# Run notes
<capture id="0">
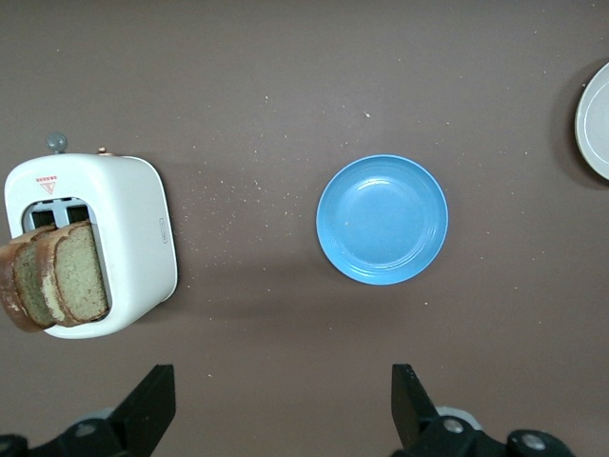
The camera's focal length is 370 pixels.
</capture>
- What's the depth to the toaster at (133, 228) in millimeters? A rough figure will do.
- 456mm
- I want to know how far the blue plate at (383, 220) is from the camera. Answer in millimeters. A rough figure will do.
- 573mm
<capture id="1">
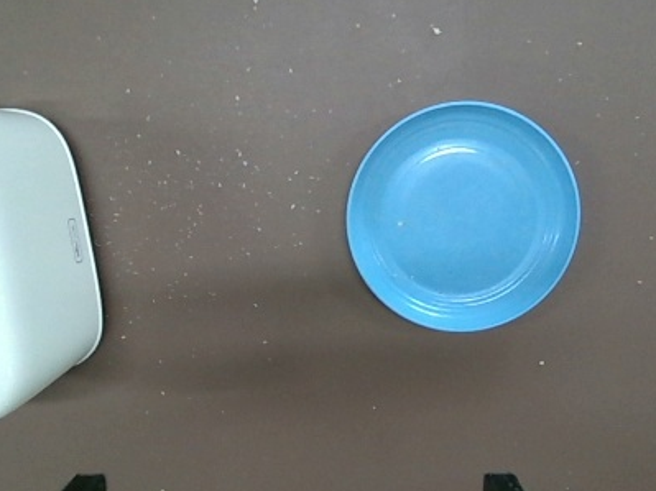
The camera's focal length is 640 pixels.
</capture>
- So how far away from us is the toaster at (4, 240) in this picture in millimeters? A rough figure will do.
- 429mm
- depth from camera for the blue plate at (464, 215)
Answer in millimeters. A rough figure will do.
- 556mm
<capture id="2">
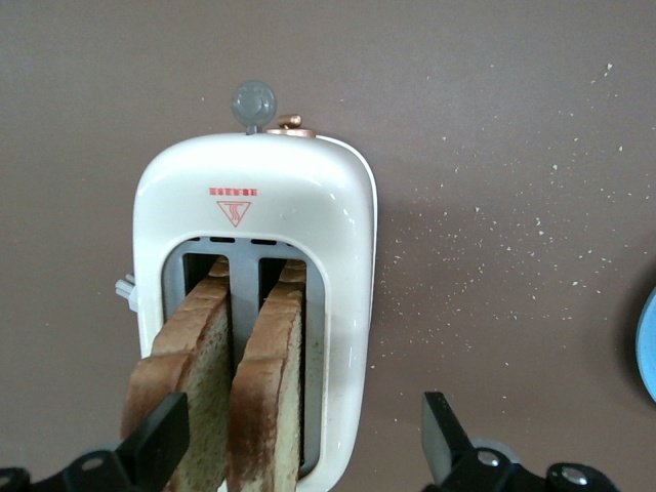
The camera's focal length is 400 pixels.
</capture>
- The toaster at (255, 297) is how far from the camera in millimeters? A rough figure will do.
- 211mm
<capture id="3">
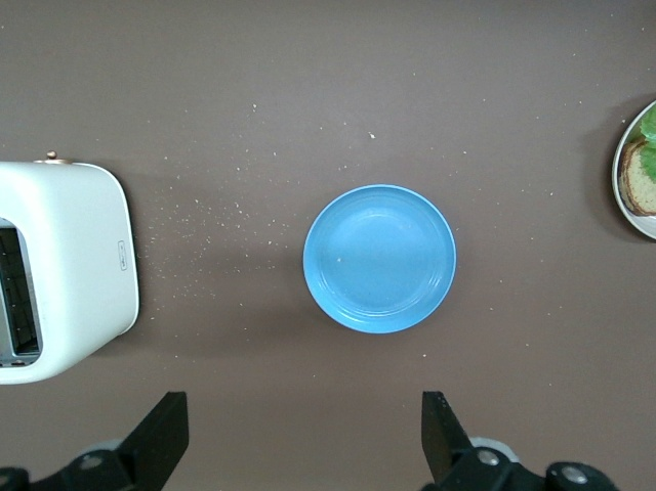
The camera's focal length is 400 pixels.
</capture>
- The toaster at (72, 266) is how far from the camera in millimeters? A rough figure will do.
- 398mm
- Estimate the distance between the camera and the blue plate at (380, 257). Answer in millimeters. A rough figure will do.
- 532mm
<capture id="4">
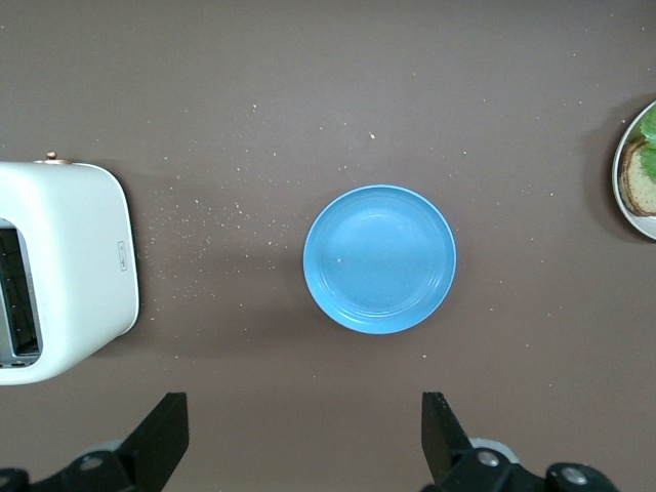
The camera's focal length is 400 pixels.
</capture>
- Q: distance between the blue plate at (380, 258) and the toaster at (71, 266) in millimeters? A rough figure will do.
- 354mm
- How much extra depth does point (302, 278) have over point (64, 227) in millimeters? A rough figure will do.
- 154mm
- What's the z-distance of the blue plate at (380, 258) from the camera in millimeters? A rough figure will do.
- 532mm
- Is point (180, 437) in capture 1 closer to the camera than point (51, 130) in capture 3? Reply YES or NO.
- NO
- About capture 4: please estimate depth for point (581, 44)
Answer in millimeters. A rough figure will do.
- 492mm
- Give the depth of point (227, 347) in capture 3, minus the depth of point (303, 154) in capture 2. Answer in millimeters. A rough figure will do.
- 370mm
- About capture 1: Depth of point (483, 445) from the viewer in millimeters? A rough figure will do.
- 599mm
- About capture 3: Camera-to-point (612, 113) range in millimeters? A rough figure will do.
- 507mm
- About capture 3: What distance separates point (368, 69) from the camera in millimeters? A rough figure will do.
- 497mm
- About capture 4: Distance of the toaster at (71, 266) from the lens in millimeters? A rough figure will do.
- 398mm
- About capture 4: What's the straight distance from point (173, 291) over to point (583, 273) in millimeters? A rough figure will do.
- 565mm
